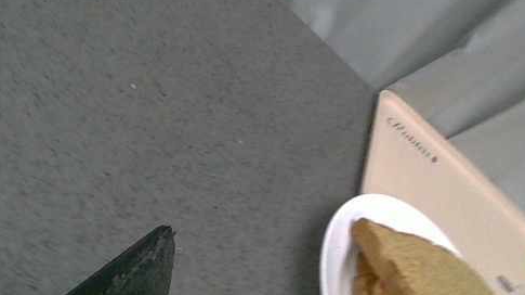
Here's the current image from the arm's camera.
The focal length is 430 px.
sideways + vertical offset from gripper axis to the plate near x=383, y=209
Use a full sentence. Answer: The sideways and vertical offset from the gripper's axis to the plate near x=383, y=209 is 0.060 m right and 0.178 m down.
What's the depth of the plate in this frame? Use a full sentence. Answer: In camera coordinates, the plate has a depth of 0.415 m.
